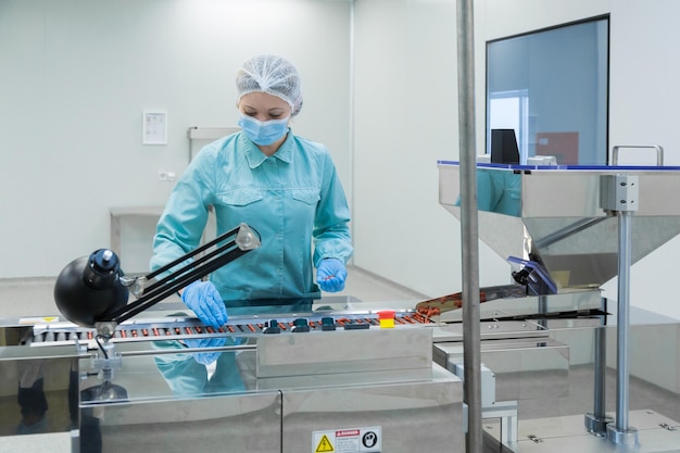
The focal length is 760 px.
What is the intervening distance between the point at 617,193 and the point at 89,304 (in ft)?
2.90

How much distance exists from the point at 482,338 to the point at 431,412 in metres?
0.33

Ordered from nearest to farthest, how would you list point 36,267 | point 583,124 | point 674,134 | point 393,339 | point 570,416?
point 393,339 < point 570,416 < point 674,134 < point 583,124 < point 36,267

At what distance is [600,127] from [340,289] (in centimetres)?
230

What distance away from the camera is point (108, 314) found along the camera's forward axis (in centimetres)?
116

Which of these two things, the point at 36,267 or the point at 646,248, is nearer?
the point at 646,248

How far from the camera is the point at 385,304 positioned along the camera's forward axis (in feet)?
6.01

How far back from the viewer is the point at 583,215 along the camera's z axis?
52.8 inches

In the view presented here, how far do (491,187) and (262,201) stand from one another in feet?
2.74

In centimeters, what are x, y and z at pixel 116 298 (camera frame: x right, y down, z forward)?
(-34, 11, 115)

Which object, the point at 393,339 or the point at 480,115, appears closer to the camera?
the point at 393,339

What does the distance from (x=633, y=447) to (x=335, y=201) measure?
1151 millimetres

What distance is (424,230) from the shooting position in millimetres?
5668

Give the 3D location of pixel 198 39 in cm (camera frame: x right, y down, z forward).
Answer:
(-127, -168, 682)

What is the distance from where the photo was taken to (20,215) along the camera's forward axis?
650cm

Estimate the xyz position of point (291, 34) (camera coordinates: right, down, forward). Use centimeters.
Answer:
(-45, -179, 710)

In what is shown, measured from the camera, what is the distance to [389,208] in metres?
6.46

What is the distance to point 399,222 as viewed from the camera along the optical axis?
6.23m

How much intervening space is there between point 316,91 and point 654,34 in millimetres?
4194

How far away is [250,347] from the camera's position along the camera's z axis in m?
1.40

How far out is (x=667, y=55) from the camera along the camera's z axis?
10.9 feet

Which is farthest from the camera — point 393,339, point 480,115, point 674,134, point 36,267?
point 36,267

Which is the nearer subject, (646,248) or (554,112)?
(646,248)
